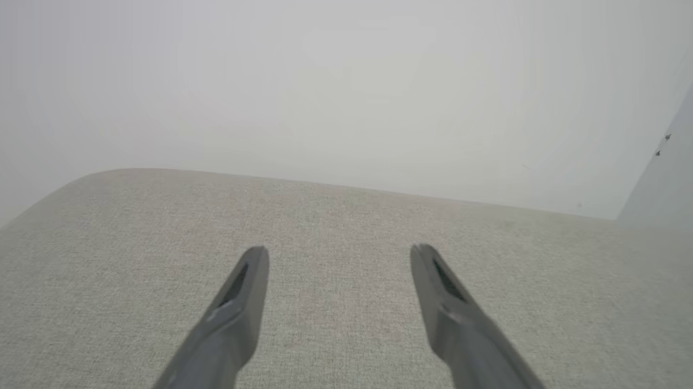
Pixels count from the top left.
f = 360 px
Q1. Does pixel column 39, row 142 fall at a range of less than 30cm from the camera? (Y/N)
A1. N

Q2. What's the depth to pixel column 359, row 118 (centimetres)? Digits only.
A2. 67.7

Q3. Let me know the depth of pixel column 342, row 211. Answer in centimetres. Digits only.
A3. 44.6

